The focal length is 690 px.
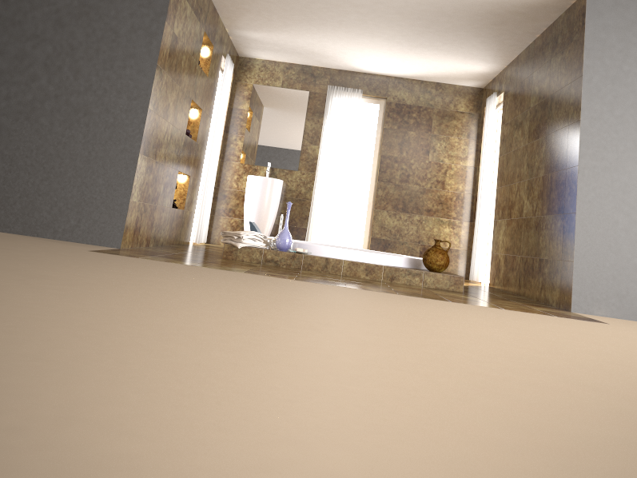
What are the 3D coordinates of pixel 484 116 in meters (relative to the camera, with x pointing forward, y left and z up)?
(8.89, -2.17, 1.57)

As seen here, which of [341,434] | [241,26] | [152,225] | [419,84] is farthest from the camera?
[419,84]

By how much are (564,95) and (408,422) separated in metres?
4.98

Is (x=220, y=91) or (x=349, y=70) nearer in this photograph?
(x=220, y=91)

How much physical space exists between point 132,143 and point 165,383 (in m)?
4.23

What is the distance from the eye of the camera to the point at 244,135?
29.9ft

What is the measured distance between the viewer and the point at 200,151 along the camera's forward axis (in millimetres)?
7628

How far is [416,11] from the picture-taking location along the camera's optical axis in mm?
6328

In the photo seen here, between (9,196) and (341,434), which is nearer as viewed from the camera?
(341,434)

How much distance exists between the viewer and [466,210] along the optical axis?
910cm

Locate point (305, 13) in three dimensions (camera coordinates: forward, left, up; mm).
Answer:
(6840, 136, 2291)

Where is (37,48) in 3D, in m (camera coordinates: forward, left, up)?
(5.32, 2.23, 1.48)

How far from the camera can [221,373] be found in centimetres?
152

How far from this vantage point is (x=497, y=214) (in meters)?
7.75

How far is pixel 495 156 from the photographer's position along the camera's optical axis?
8833mm

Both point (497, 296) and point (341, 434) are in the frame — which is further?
point (497, 296)

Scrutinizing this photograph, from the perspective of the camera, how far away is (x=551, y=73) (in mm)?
6097

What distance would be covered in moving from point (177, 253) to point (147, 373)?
4380mm

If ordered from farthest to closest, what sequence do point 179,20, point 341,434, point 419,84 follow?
point 419,84 → point 179,20 → point 341,434

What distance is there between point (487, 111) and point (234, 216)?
349 cm

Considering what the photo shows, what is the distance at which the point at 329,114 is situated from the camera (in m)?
9.08

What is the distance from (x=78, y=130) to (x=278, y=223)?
4.09 m

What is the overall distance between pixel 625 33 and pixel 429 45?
251 centimetres
